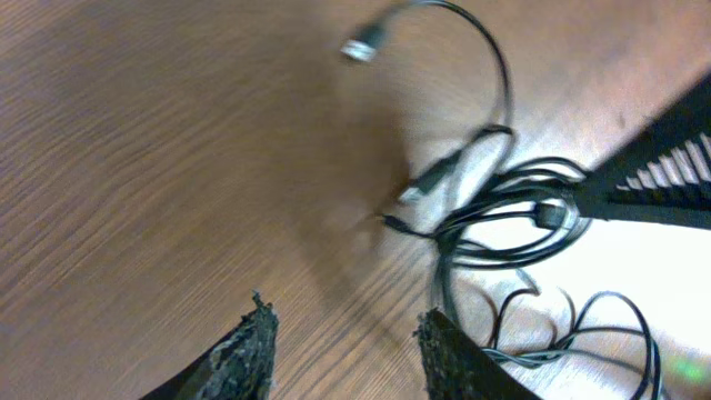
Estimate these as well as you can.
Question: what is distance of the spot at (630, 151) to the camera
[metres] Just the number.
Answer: 0.158

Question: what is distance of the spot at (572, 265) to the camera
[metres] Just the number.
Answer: 0.297

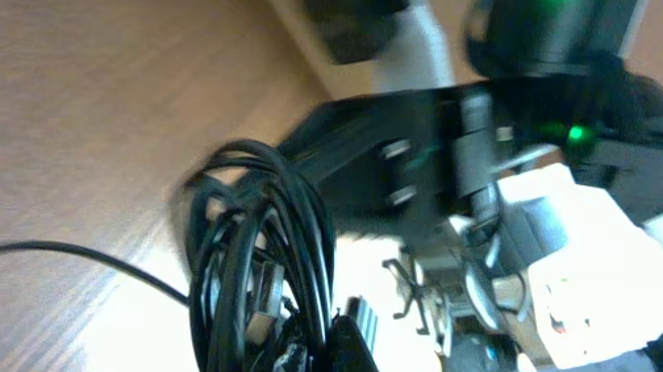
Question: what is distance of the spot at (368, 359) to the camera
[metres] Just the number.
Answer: 0.072

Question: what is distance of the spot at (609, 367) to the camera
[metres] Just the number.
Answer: 0.397

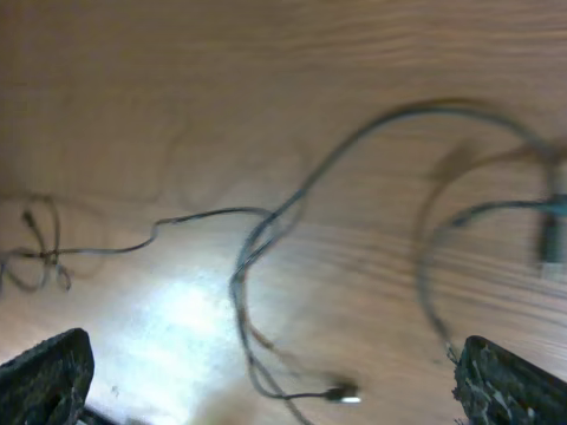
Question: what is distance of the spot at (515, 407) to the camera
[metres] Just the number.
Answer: 0.074

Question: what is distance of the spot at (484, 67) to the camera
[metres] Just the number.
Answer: 0.244

